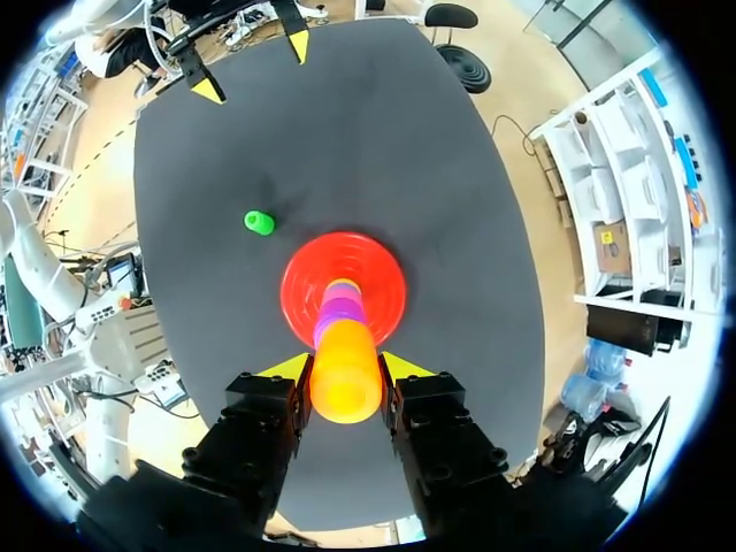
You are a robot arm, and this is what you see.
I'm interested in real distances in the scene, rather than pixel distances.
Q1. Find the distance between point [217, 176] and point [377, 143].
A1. approximately 259 millimetres

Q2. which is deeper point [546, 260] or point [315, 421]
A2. point [546, 260]

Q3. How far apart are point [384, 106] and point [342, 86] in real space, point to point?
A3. approximately 83 millimetres

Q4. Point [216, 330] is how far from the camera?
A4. approximately 333 millimetres

